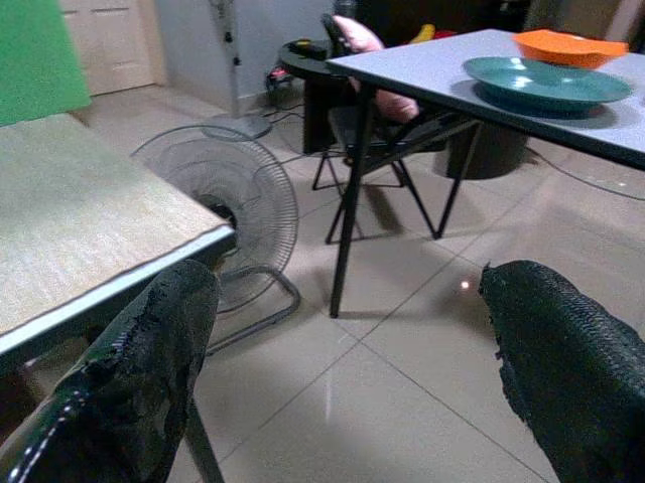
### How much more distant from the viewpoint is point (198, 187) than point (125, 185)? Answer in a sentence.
The depth gap between point (125, 185) and the farther point (198, 187) is 55.1 cm.

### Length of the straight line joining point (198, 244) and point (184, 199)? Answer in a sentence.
Going straight from point (198, 244) to point (184, 199) covers 6.7 cm.

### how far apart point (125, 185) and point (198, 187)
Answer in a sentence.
distance from point (125, 185) to point (198, 187) is roughly 56.3 cm

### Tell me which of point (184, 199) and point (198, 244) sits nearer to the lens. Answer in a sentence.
Weighing point (184, 199) against point (198, 244) for camera distance, the nearer is point (198, 244).

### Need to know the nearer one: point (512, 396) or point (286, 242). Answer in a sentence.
Of the two, point (512, 396) and point (286, 242), the one nearest the camera is point (512, 396).

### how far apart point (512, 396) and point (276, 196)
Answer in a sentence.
The segment joining point (512, 396) and point (276, 196) has a length of 94.1 cm.

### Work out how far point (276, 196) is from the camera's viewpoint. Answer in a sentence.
The depth of point (276, 196) is 100.7 cm.

